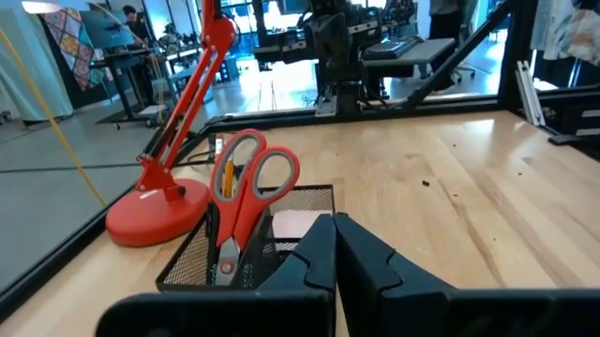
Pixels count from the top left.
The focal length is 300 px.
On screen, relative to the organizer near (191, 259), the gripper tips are higher.
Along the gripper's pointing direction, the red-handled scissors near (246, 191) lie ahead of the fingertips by 13.9 cm.
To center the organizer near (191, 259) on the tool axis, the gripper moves 10.2 cm left and 9.9 cm down.
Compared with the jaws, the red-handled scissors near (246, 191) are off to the left.
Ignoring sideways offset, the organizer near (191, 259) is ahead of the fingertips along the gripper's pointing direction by 11.3 cm.
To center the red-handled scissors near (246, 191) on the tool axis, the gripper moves 5.8 cm left and 4.8 cm down.
